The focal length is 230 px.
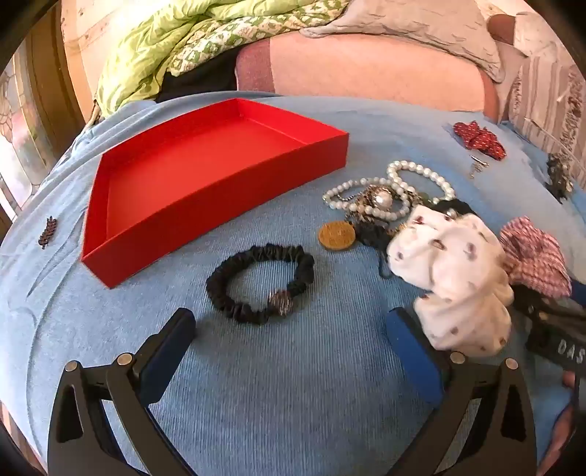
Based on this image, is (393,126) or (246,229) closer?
(246,229)

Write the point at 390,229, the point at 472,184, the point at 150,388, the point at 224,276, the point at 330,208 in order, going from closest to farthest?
the point at 150,388 → the point at 224,276 → the point at 390,229 → the point at 330,208 → the point at 472,184

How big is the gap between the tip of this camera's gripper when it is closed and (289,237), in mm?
44

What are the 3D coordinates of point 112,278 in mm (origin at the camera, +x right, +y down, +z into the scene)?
(-125, 23, 120)

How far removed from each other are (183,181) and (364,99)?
40.5 centimetres

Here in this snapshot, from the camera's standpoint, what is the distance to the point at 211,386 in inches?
3.41

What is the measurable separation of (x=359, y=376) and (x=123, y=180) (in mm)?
314

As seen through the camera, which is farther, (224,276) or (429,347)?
(224,276)

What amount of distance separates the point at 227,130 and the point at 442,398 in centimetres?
34.1

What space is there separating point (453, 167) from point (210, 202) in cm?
26.5

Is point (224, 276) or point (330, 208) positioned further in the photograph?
point (330, 208)

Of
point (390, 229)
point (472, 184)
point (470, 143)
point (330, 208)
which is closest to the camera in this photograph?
point (390, 229)

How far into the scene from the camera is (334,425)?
0.239 ft

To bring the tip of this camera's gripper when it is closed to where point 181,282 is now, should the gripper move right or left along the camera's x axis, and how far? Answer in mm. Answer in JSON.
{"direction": "left", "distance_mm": 68}

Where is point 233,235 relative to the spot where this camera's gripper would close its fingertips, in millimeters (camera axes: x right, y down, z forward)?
(-40, -41, 21)

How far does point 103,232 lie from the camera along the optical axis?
0.497 feet

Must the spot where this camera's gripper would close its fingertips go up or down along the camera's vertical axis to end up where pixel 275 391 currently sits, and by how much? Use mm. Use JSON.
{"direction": "down", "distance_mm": 31}

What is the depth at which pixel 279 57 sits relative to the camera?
0.400 metres

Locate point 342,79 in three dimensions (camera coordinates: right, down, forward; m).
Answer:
(0.123, -0.398, 0.426)

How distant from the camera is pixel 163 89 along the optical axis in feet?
1.490

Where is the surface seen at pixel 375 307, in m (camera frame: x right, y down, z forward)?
(0.045, 0.033, 0.111)

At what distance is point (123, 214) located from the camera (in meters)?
0.175

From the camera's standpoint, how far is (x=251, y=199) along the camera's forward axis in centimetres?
16.3

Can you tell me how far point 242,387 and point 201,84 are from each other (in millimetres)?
670

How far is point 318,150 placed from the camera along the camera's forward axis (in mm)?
173

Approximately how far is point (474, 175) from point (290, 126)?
0.236 meters

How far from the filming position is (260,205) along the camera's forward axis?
0.172 metres
